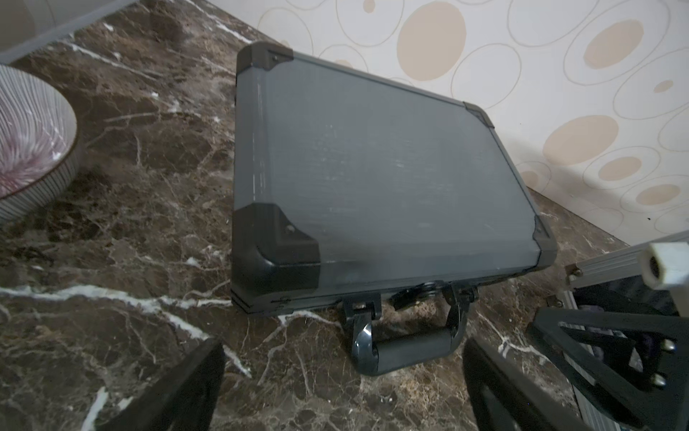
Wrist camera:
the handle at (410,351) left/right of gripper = Right
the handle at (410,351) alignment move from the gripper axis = Right: 63 millimeters / down: 118 millimeters
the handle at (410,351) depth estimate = 223 millimeters
